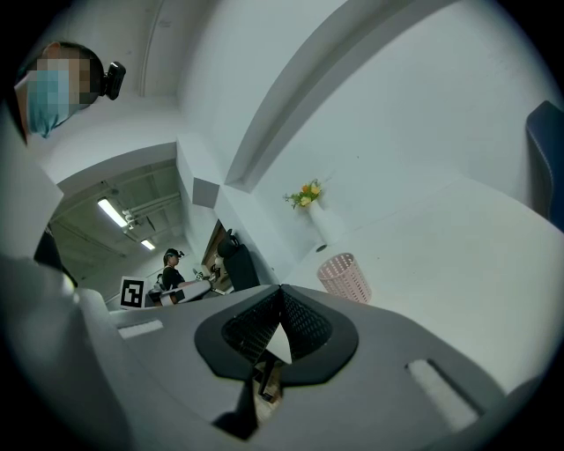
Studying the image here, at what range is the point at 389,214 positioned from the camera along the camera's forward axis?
0.476 meters

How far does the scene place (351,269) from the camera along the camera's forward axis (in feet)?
0.702

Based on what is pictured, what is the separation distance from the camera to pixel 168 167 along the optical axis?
2.010 metres

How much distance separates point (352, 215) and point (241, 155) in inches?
28.50

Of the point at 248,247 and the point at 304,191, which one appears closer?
the point at 304,191

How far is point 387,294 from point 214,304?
0.290 meters

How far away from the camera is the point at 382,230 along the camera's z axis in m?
0.427

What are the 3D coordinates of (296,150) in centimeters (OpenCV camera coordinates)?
(7.2, -37.3, 63.7)

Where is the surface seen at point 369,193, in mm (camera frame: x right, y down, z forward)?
(371, -124, 502)

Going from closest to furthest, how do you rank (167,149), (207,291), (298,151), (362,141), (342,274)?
(342,274), (207,291), (362,141), (298,151), (167,149)

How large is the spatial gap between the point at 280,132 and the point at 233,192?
0.556 meters

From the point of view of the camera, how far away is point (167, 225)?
3765mm

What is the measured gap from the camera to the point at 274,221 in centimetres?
98.9

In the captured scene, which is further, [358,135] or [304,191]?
[304,191]

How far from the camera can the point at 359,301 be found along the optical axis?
0.690ft

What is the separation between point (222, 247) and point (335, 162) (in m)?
0.974

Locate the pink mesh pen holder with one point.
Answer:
(344, 276)

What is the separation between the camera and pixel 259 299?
83 mm
